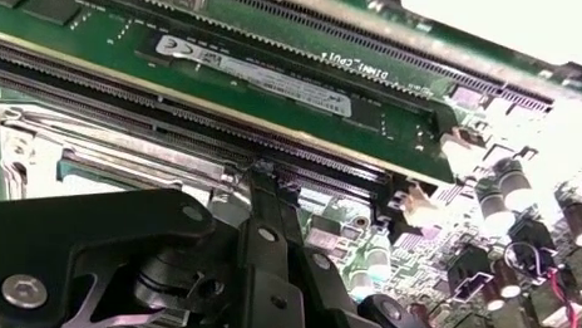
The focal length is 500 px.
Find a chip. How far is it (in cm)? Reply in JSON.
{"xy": [44, 6], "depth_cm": 11.3}
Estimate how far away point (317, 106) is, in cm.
11.5
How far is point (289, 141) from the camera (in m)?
0.144
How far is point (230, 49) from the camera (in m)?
0.123
